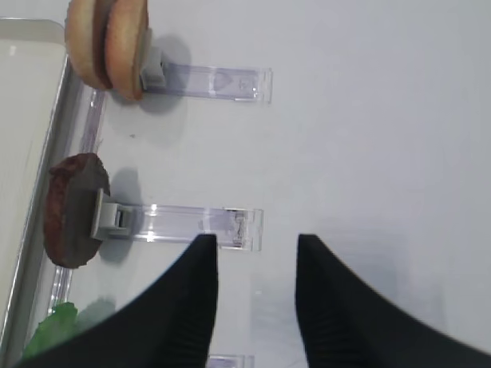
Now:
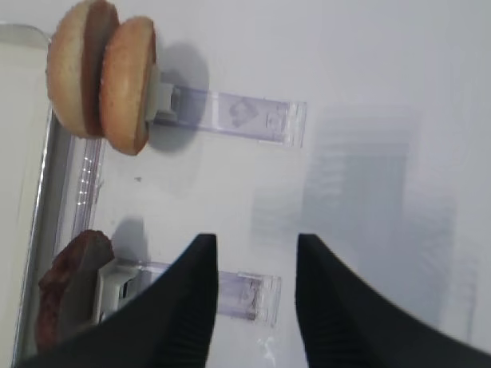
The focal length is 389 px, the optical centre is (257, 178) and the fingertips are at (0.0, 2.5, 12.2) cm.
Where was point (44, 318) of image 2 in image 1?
[53, 195]
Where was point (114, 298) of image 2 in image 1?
[111, 218]
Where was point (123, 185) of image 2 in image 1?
[119, 141]
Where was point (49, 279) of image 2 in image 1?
[58, 167]
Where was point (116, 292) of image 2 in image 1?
[113, 214]
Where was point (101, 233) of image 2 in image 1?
[101, 162]
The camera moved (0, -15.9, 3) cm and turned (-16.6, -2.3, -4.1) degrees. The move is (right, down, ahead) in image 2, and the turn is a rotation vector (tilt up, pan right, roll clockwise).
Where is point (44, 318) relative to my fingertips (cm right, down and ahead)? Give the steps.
In image 1: (53, 195)
Lens distortion: small
With the camera's turn undone = (53, 195) rotated by (16.6, 2.3, 4.1) degrees = (69, 67)
Shift in y = 67 - 318 = -251 px
Pixels from centre = 67 - 178 = -111 px
Depth = (focal length * move down - pixels from centre * move ahead) / shift = (389 * (-15.9) - (-111) * 3) / (-251) = (-6185.1 - (-333)) / (-251) = -5852.1 / (-251) = 23.3 cm
Right of the camera = (x - centre x) * depth / focal length = (44 - 257) * 23.3 / 389 = -12.8 cm
Down from the camera = (y - centre y) * depth / focal length = (318 - 178) * 23.3 / 389 = 8.4 cm
From the fingertips = (right, down, depth) - fingertips = (-12.8, 8.4, 23.3) - (0.0, 2.5, 12.2) = (-12.8, 5.9, 11.1) cm
Between the fingers? no
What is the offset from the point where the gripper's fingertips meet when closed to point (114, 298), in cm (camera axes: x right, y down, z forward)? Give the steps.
In image 1: (111, 218)
Lens distortion: small
With the camera's turn undone = (111, 218) rotated by (16.6, 2.3, 4.1) degrees = (128, 94)
Shift in y = 94 - 298 = -204 px
Pixels from centre = 94 - 178 = -84 px
Depth = (focal length * move down - pixels from centre * move ahead) / shift = (389 * (-15.9) - (-84) * 3) / (-204) = (-6185.1 - (-252)) / (-204) = -5933.1 / (-204) = 29.1 cm
Right of the camera = (x - centre x) * depth / focal length = (114 - 257) * 29.1 / 389 = -10.7 cm
Down from the camera = (y - centre y) * depth / focal length = (298 - 178) * 29.1 / 389 = 9.0 cm
From the fingertips = (right, down, depth) - fingertips = (-10.7, 9.0, 29.1) - (0.0, 2.5, 12.2) = (-10.7, 6.5, 16.9) cm
Between the fingers? no
